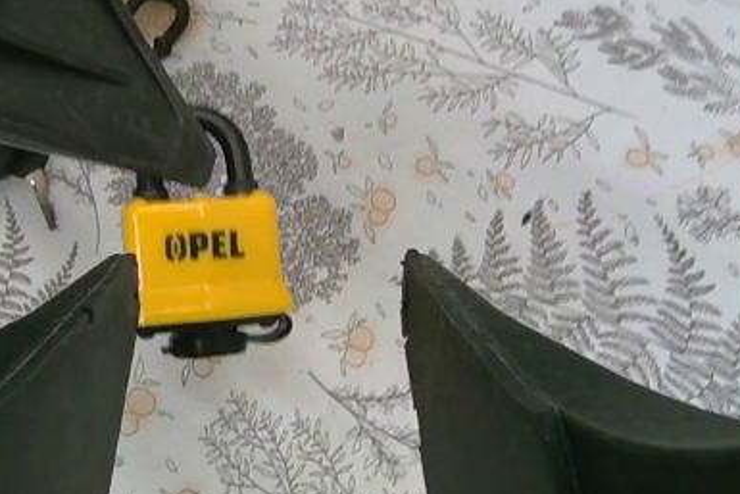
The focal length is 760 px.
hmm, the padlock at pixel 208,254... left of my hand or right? Left.
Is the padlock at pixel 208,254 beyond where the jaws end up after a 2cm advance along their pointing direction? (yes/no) Yes.
